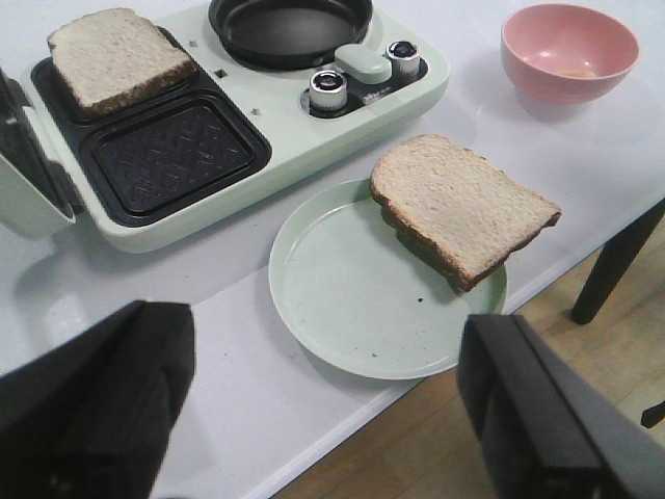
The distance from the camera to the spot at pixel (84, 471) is 3 inches.
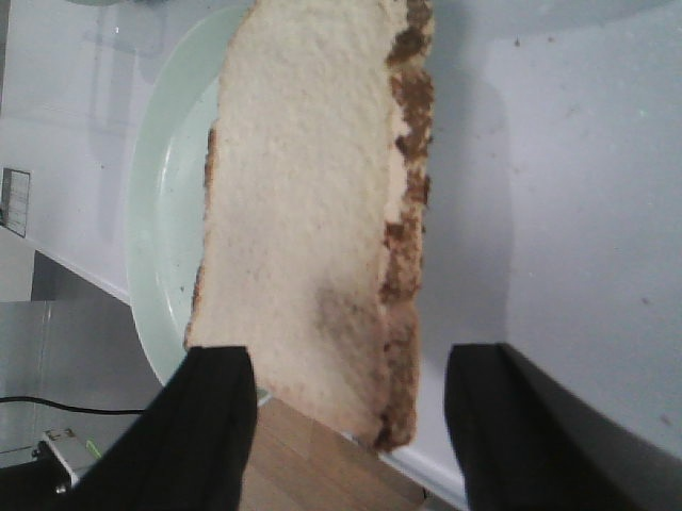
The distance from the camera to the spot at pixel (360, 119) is 6 inches.
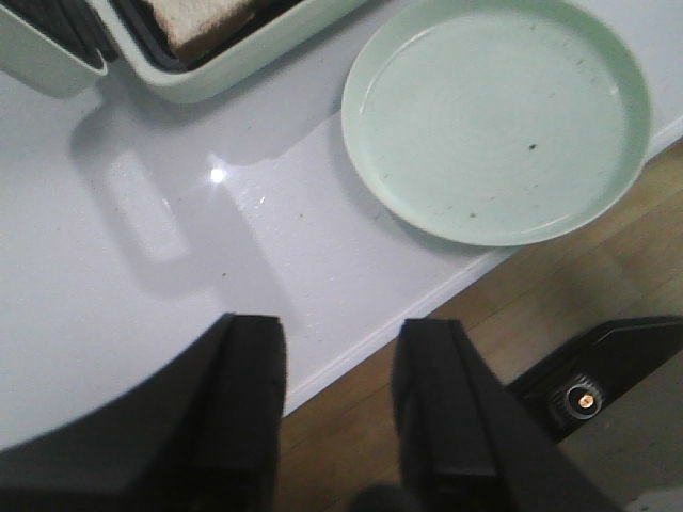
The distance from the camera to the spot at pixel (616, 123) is 13 inches.
